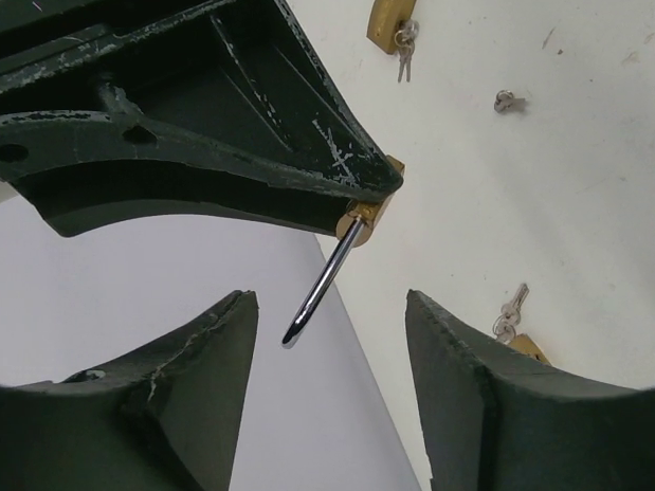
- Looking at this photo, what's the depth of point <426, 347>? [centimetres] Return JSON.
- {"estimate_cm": 11.5}
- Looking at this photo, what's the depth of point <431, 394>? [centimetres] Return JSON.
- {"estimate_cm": 11.0}
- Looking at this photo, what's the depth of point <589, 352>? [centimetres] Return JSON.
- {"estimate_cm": 33.6}
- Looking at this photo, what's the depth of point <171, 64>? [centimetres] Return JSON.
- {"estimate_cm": 13.1}
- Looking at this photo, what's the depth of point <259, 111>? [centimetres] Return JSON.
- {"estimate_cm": 13.5}
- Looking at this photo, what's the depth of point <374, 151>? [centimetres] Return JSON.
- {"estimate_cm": 14.0}
